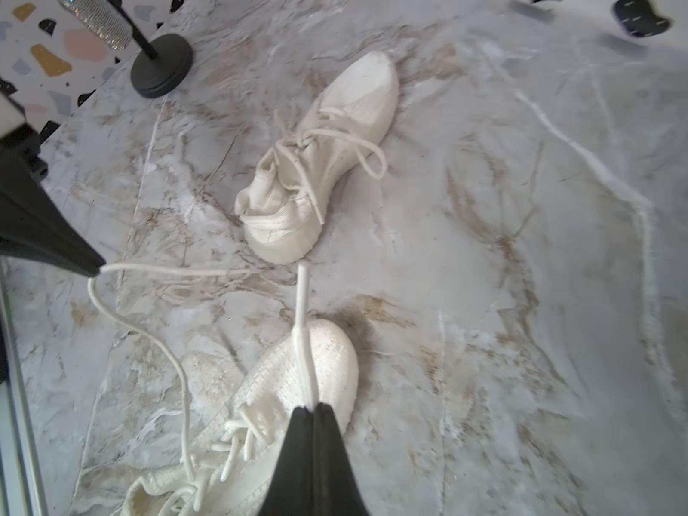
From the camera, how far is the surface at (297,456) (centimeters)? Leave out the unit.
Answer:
7.0
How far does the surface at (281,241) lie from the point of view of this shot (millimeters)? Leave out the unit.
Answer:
260
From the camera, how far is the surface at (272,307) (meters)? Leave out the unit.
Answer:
0.287
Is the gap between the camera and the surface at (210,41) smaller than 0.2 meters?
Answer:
No.
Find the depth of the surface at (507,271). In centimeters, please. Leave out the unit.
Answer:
25.6
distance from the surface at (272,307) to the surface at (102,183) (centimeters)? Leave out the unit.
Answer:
34.6
